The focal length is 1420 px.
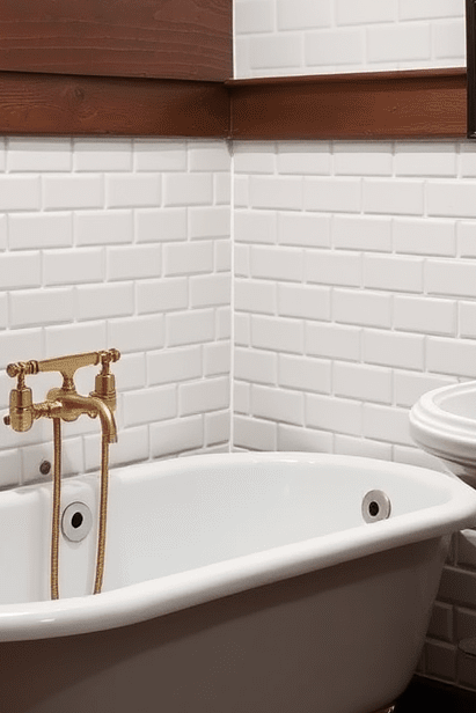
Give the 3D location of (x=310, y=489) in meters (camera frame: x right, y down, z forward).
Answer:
(0.19, 0.34, 3.68)

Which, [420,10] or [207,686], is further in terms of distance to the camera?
[420,10]

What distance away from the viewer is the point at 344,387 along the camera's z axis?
12.8 feet

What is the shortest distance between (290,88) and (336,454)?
1015 millimetres

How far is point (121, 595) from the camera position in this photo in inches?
103

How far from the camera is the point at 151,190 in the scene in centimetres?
387

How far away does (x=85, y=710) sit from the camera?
8.84 ft

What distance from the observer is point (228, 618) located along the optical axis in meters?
2.87

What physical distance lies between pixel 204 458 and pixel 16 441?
1.61 feet

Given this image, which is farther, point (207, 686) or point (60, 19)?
point (60, 19)

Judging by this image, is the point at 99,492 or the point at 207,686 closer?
the point at 207,686

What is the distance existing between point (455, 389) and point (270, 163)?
105 centimetres

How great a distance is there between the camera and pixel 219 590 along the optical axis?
2750mm

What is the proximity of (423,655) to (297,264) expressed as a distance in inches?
43.4

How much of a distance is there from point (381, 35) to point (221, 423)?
4.02 feet

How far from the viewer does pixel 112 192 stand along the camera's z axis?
377 cm

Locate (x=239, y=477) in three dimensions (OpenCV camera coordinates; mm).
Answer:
(3, 310, 3714)

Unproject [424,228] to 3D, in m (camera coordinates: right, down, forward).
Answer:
(0.48, -0.33, 3.66)

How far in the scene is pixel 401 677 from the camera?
131 inches

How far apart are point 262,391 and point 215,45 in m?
1.00

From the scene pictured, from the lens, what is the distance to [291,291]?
4004 millimetres
